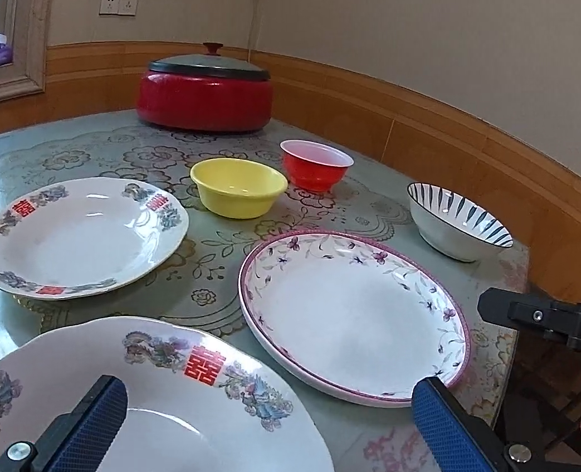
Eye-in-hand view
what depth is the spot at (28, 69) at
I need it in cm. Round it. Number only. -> 91
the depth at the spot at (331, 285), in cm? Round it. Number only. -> 32
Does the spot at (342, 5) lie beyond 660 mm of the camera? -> yep
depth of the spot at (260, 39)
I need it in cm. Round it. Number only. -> 170
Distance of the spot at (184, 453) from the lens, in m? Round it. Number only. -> 0.15
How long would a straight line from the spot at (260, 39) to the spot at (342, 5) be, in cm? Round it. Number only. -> 53
